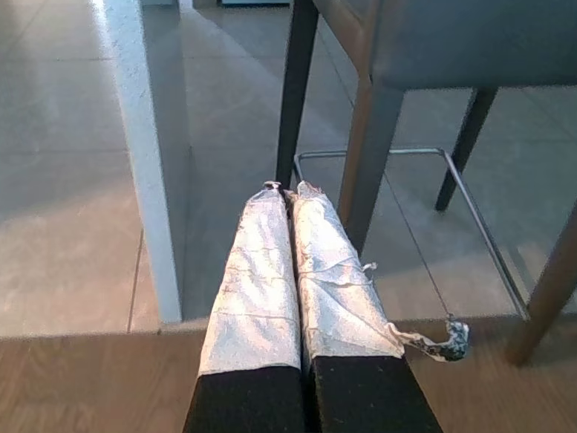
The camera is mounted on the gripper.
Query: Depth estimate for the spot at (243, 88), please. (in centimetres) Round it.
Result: 163 cm
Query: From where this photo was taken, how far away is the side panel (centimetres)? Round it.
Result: 63 cm
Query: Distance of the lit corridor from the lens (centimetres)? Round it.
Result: not visible
